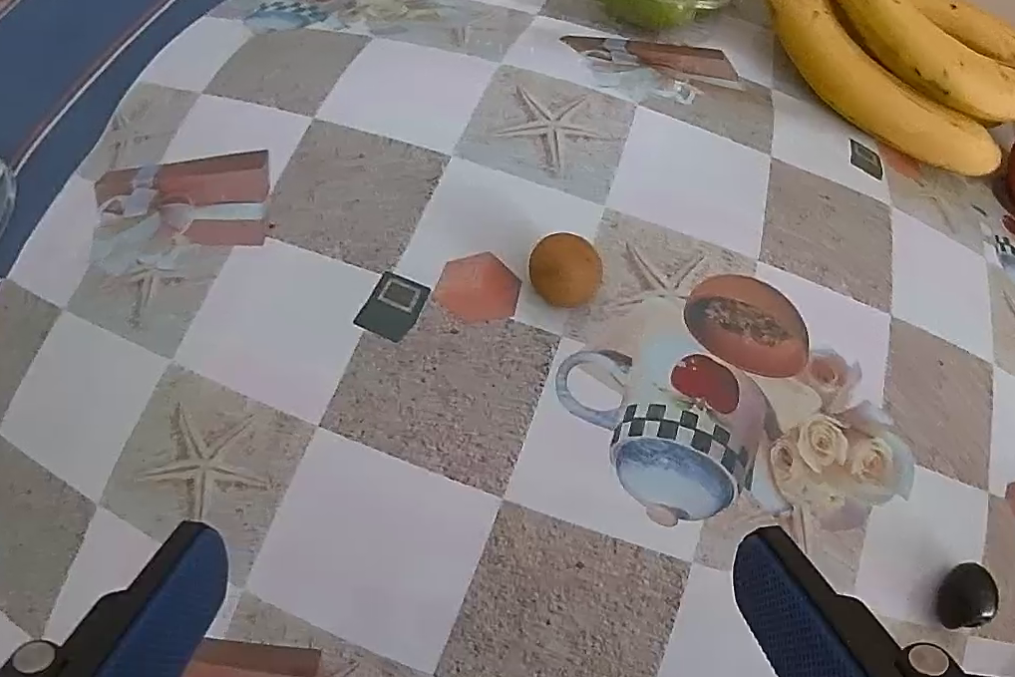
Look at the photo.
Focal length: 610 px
Query: From the viewpoint of someone standing in front of the camera but facing toward the lens, on which side, right or left, does the plum sit relative to the small brown fruit at [565, 269]?
a. right
b. left
Result: b
Query: Suppose this photo were printed on window glass so it reads correctly from indoors. Seen from indoors, is the plum to the left or right of the small brown fruit at [565, 269]?
a. right
b. left
Result: a
